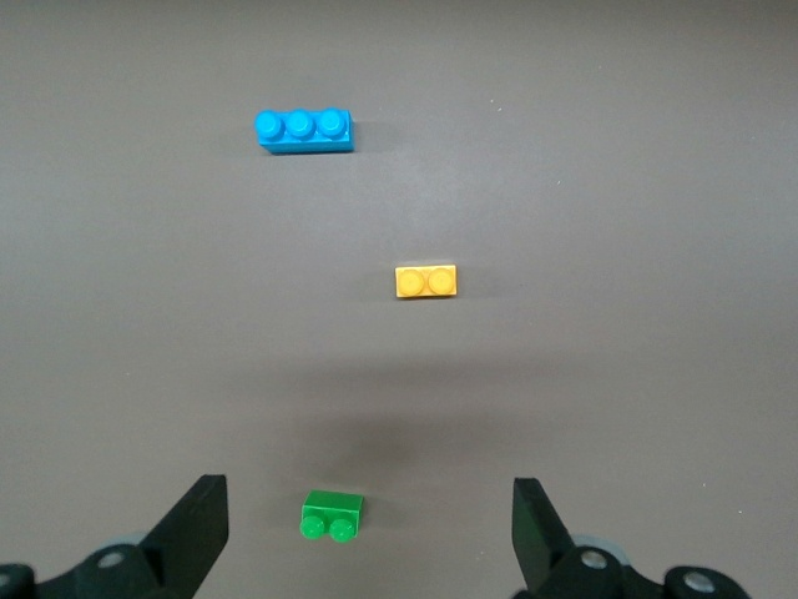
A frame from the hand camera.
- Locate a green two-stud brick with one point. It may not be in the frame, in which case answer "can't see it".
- (333,514)
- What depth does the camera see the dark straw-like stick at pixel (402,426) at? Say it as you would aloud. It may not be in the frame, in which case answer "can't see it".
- can't see it
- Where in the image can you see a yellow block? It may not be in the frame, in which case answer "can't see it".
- (425,281)
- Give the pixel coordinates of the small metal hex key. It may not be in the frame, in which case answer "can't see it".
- can't see it
